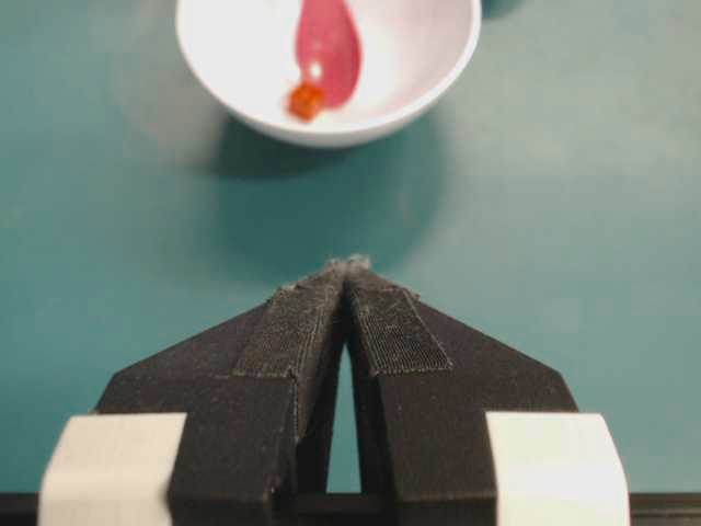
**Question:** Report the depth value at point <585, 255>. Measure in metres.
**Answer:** 0.382 metres.

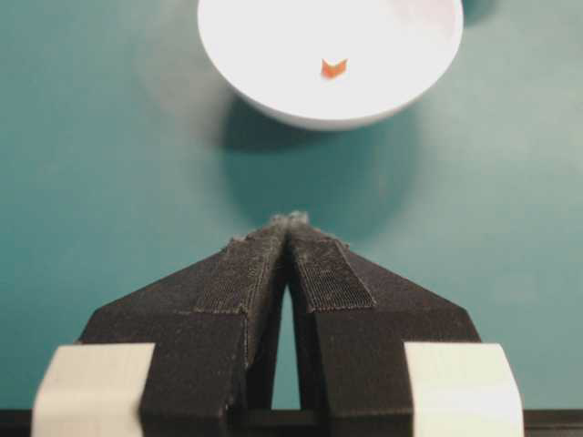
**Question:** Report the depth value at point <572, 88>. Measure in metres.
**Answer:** 0.419 metres.

